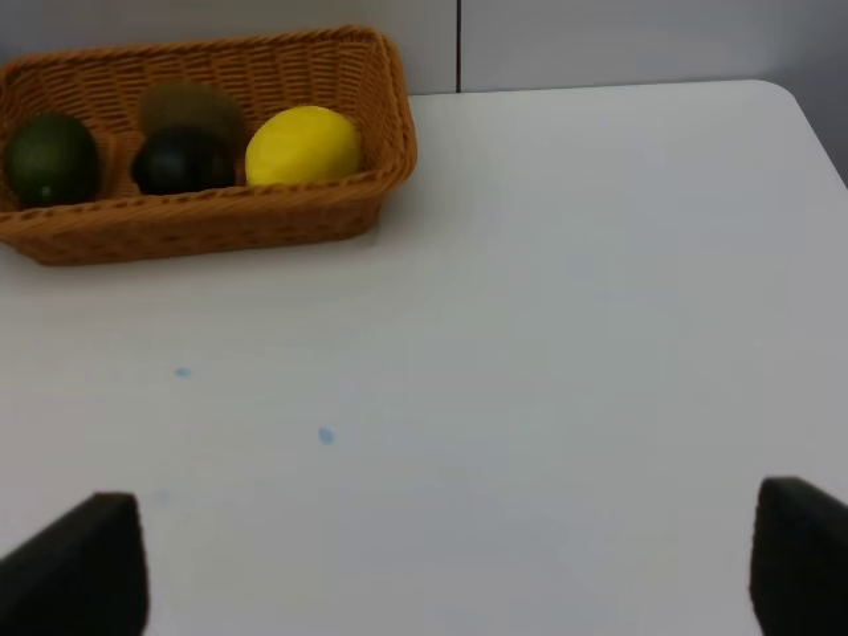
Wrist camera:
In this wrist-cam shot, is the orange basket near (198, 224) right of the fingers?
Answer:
no
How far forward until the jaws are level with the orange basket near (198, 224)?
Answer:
394 millimetres
